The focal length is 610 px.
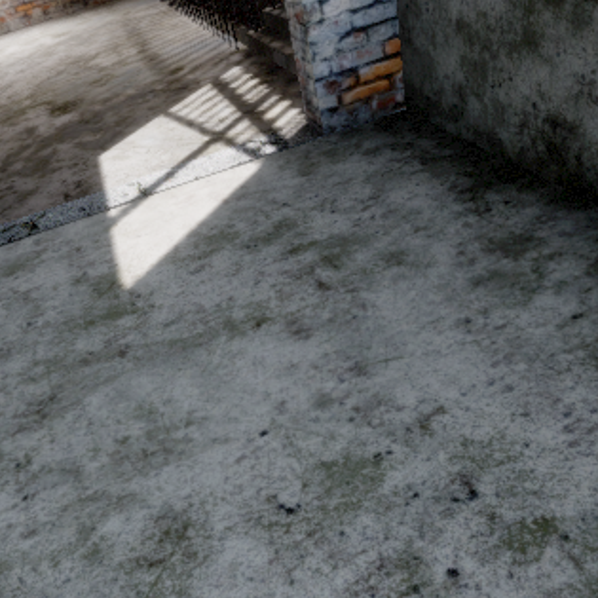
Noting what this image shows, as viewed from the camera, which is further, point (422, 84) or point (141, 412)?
point (422, 84)

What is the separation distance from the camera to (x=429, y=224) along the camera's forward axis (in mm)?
2571

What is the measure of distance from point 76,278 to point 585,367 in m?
2.11

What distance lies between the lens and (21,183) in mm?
4008

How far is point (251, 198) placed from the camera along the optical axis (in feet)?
10.2

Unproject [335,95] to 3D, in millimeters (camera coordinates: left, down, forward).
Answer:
(-183, -1148, 3493)

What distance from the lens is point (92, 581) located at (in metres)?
1.47

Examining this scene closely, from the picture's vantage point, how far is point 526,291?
2112 mm

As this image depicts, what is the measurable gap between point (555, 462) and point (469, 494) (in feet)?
0.74

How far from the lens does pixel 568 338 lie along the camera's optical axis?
74.7 inches

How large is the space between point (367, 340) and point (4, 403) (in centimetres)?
132

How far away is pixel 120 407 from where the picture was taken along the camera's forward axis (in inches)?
78.1

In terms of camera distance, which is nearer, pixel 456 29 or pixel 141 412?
pixel 141 412

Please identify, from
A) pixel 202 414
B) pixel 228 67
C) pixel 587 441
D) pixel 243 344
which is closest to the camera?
pixel 587 441

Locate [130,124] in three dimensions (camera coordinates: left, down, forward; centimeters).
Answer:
(133, -135, 460)

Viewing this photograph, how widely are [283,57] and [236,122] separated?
1.10m

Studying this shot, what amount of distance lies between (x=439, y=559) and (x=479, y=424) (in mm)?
417

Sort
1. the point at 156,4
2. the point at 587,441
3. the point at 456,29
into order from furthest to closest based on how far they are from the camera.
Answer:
the point at 156,4
the point at 456,29
the point at 587,441

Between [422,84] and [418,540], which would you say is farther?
[422,84]

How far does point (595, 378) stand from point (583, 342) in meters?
0.15

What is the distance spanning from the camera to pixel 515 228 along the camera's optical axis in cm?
243

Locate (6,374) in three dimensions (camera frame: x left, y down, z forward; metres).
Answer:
(1.14, 0.30, 2.25)

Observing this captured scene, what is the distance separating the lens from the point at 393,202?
2788mm
